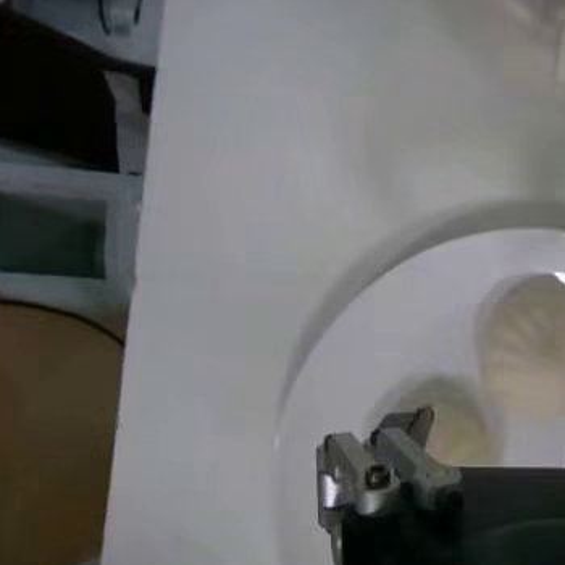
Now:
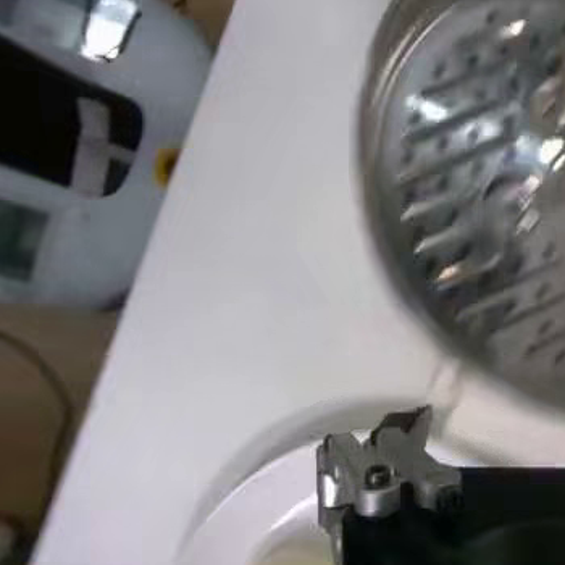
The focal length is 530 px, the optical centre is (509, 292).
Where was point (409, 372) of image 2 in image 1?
[512, 166]
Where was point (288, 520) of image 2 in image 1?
[401, 379]
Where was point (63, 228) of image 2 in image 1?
[123, 214]
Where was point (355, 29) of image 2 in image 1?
out of view
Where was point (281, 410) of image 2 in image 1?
[362, 243]
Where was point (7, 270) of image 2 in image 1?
[83, 271]
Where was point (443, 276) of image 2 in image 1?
out of view
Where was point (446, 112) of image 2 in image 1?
out of view
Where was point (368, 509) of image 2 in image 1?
on the gripper
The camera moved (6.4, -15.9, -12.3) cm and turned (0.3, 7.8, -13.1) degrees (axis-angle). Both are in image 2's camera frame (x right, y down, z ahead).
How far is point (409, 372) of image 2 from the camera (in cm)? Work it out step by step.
Same point in image 1: (512, 166)
Lens distortion: small
Corrected for the turn = (512, 166) rotated by (-0.3, -7.8, 13.1) degrees = (469, 164)
Parallax in y = 164 - 372 = -208 px
Pixels from centre = 164 - 292 = -128 px
Depth = (focal length * move down - pixels from centre * move ahead) / parallax = (530 * (-15.9) - (-128) * (-12.3)) / (-208) = (-8427 - 1574.4) / (-208) = -10001.4 / (-208) = 48.1 cm
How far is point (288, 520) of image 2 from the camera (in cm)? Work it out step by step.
Same point in image 1: (401, 379)
Lens distortion: small
Corrected for the turn = (401, 379) rotated by (-0.3, -7.8, 13.1) degrees = (305, 349)
Parallax in y = 349 - 520 = -171 px
Pixels from centre = 349 - 292 = 57 px
Depth = (focal length * move down - pixels from centre * move ahead) / parallax = (530 * (-15.9) - 57 * (-12.3)) / (-171) = (-8427 - (-701.1)) / (-171) = -7725.9 / (-171) = 45.2 cm
